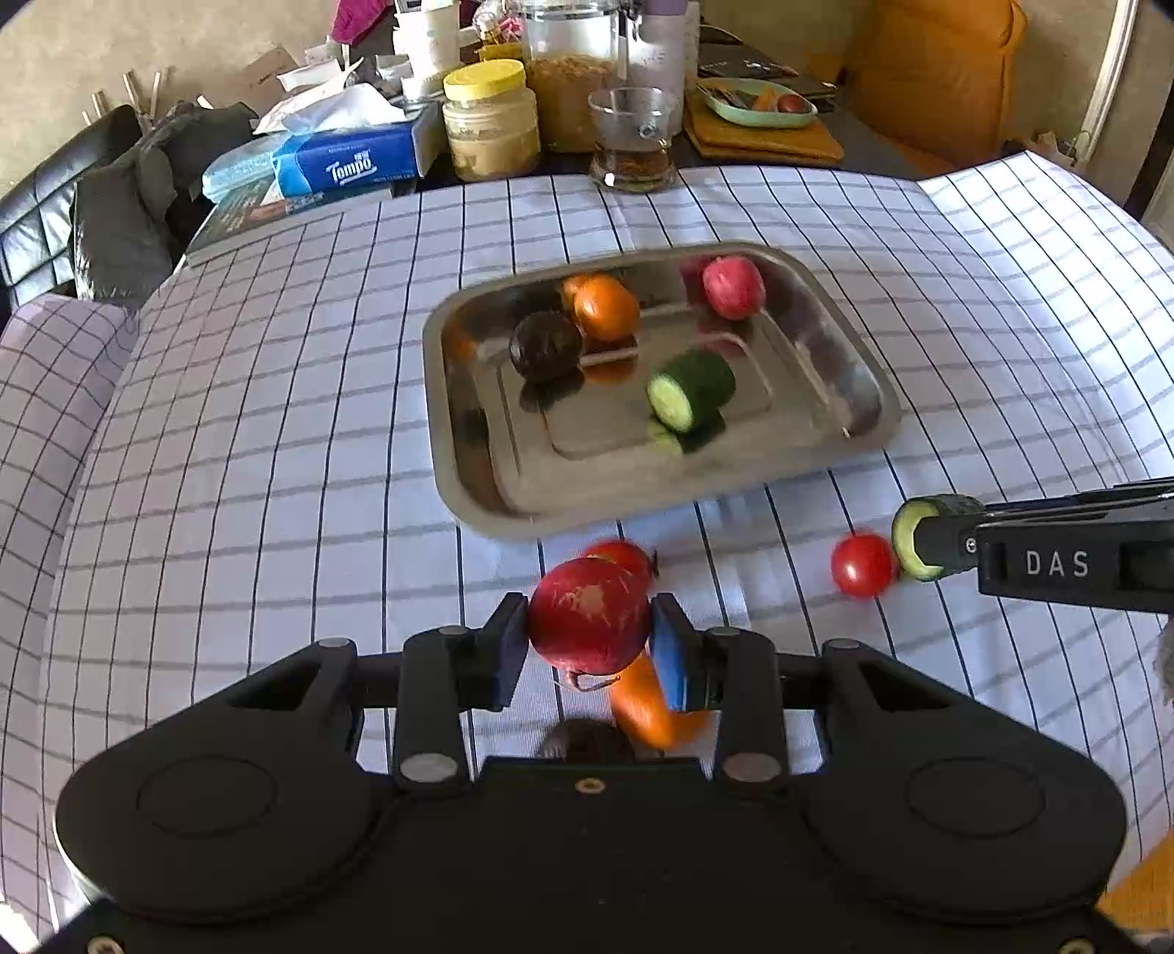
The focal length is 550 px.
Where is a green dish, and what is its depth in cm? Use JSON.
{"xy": [756, 103], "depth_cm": 49.5}
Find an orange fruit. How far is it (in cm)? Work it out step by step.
Location: (606, 307)
Edge pixels: (574, 307), (638, 307)
Size in pixels = 638 - 574 = 64 px
Physical size ≈ 3.9 cm
Distance from the camera = focal length · physical size / size in pixels = 550 · 3.9 / 64 = 33.5 cm
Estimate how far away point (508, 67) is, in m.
0.39
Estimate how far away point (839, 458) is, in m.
0.26
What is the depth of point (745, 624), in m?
0.25
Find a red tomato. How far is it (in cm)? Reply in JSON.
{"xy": [863, 563], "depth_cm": 23.5}
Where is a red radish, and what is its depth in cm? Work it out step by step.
Location: (589, 615)
Edge pixels: (586, 674), (593, 556)
Size in pixels = √((593 - 586)² + (674 - 556)²) = 118 px
Physical size ≈ 3.3 cm
Distance from the camera = focal length · physical size / size in pixels = 550 · 3.3 / 118 = 15.4 cm
